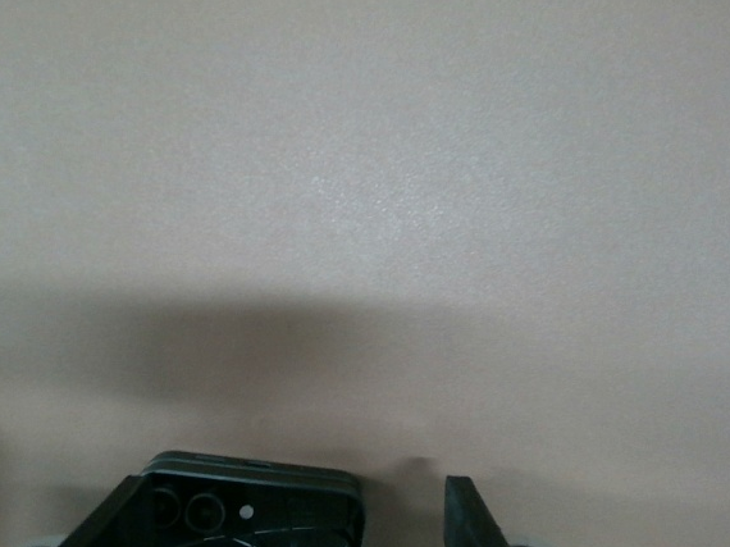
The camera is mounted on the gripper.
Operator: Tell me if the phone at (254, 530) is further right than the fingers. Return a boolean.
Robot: False
